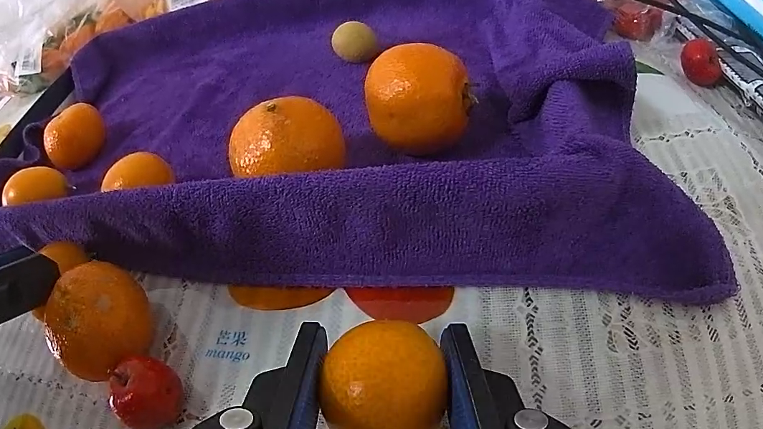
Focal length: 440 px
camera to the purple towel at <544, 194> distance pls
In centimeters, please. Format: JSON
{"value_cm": 11.5}

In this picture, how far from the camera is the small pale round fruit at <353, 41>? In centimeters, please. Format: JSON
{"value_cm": 22.1}

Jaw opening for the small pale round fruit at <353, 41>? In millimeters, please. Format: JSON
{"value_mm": 24}

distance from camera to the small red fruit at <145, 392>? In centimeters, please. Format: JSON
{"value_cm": 10.9}

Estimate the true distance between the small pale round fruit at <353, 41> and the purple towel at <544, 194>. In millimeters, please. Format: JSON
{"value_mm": 151}

